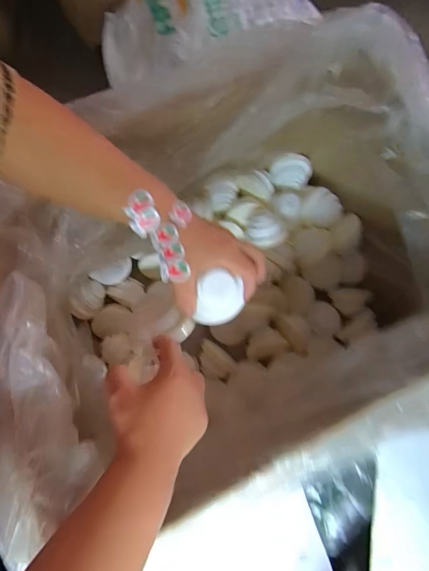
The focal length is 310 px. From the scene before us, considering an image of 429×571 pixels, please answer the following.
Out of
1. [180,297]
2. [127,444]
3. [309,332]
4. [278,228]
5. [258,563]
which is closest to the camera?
[127,444]

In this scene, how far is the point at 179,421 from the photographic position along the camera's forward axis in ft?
0.877

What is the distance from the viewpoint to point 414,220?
1.483 feet

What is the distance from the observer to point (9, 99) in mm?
260

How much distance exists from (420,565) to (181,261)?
1.423ft

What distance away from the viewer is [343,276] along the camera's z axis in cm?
65.7

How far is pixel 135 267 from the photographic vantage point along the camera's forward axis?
68.6 cm

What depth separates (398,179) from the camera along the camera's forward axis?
0.477 meters

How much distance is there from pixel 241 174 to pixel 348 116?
23.2cm

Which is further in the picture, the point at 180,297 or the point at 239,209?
the point at 239,209

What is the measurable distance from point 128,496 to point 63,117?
1.060ft

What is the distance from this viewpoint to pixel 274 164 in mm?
658

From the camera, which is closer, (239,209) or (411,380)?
(411,380)

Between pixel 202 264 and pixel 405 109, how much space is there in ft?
1.098

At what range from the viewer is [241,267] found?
0.345 m

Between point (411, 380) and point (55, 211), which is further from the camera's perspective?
point (55, 211)

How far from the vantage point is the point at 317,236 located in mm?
637

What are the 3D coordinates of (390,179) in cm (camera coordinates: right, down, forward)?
(27.7, -16.7, 49.3)

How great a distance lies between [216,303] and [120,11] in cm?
143.7

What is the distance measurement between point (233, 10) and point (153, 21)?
12.05 inches

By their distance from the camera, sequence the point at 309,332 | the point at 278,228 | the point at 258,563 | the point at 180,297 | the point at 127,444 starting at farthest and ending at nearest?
the point at 309,332 > the point at 278,228 > the point at 258,563 > the point at 180,297 > the point at 127,444

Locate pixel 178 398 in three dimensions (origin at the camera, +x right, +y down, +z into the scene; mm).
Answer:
(-31, 100, 277)

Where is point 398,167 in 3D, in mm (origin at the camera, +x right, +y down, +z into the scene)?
(273, -176, 465)
